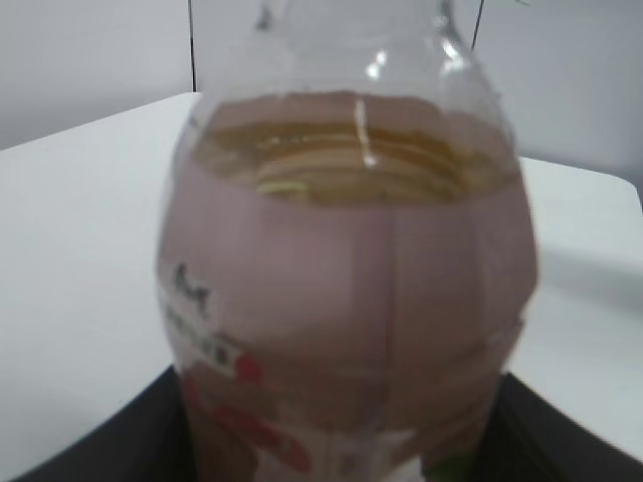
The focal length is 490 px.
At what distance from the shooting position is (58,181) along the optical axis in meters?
0.366

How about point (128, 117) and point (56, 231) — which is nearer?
point (56, 231)

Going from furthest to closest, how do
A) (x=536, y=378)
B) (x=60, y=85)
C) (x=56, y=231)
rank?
(x=60, y=85) > (x=56, y=231) > (x=536, y=378)

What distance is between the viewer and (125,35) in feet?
1.708

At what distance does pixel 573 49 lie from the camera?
43.7 centimetres

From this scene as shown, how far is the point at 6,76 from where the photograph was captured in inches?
17.15

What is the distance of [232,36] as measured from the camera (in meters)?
0.558

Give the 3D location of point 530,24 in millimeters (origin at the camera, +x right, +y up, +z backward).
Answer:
(185, 181, -445)

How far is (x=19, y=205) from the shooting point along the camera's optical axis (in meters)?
0.332

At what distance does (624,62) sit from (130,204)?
1.369 ft

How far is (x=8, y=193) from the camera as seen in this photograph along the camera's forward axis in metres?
0.344

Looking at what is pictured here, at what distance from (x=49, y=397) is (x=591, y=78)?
0.466 meters

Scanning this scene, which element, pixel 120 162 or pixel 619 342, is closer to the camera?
pixel 619 342

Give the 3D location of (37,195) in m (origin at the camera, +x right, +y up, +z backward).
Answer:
(-0.200, 0.022, -0.346)

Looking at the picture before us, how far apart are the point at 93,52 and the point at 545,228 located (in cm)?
45.0

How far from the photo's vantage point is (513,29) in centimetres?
45.4

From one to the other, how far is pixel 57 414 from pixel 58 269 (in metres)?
0.103

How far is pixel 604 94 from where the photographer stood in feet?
1.442

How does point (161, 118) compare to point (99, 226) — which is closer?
point (99, 226)

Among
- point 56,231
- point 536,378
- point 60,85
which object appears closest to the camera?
point 536,378

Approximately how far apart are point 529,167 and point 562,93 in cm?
7.2

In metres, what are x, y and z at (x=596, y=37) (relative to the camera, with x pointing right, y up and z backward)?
(0.232, 0.162, -0.426)

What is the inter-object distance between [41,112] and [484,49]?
0.425 meters
